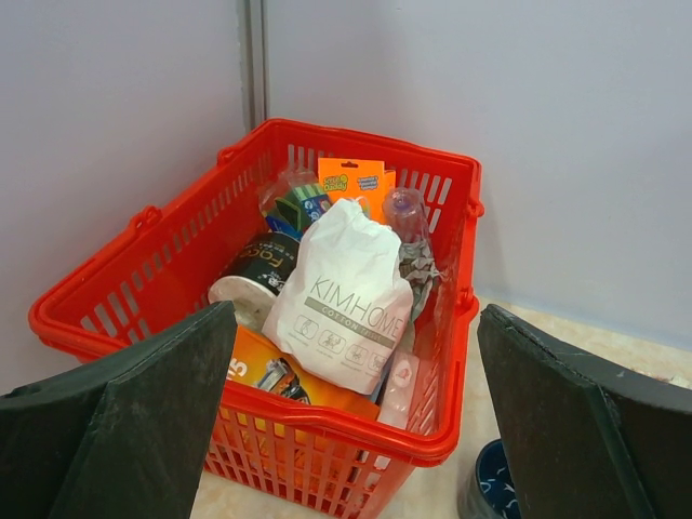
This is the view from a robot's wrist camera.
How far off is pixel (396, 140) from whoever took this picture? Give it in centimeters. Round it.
61
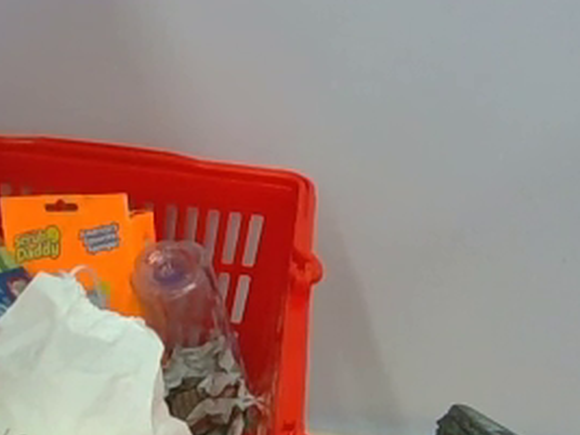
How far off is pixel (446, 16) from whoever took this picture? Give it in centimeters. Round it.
60
